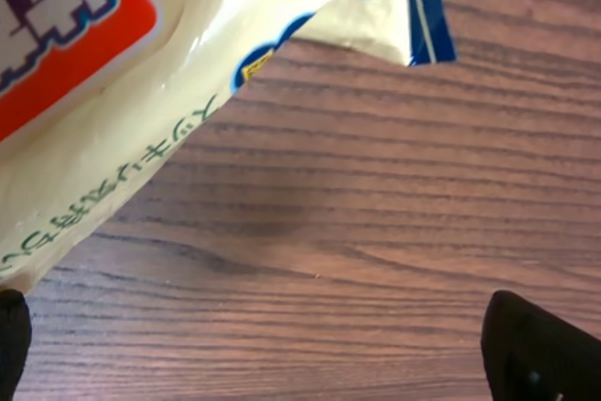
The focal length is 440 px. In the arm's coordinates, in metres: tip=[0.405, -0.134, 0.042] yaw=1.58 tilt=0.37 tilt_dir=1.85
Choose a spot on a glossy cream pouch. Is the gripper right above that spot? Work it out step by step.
Glossy cream pouch: at (20, 121)
Spot straight below the gripper: (191, 215)
Gap right in the picture ≈ -0.038 m
Gap up in the picture ≈ 0.045 m
Picture right, in the arm's axes = (cos(yaw), sin(yaw)) = (cos(1.58), sin(1.58)) = (-0.009, 1.000)
Picture up, in the arm's axes = (-sin(yaw), cos(yaw)) = (-1.000, -0.009)
Move = gap right · picture right + gap up · picture up = -0.038 · (-0.009, 1.000) + 0.045 · (-1.000, -0.009) = (-0.045, -0.038) m
Goal = tip + move = (0.405, -0.134) + (-0.045, -0.038) = (0.360, -0.172) m
Distance to move = √((-0.045)² + (-0.038)²) = 0.059 m
Lined up (within 0.02 m)? 0.059 ≥ 0.02, so no
